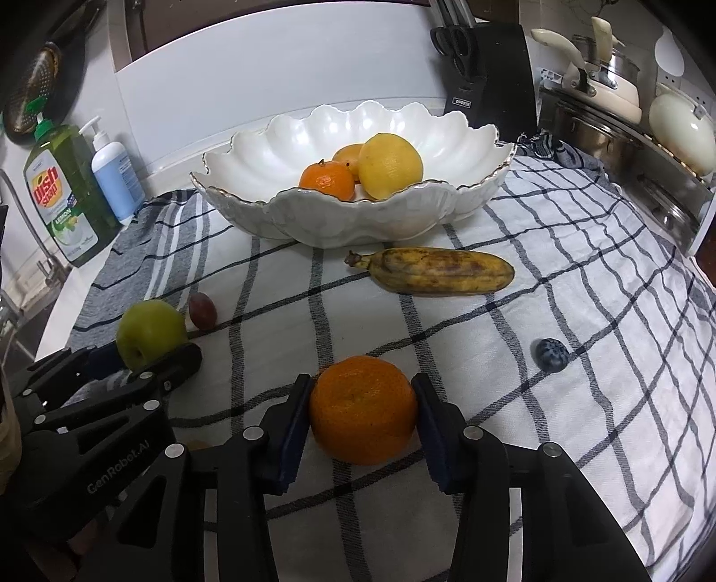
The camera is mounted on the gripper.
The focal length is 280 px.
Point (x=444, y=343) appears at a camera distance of 148mm.
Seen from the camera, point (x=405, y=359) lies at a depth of 144mm.
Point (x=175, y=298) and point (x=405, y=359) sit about 181mm from each other.
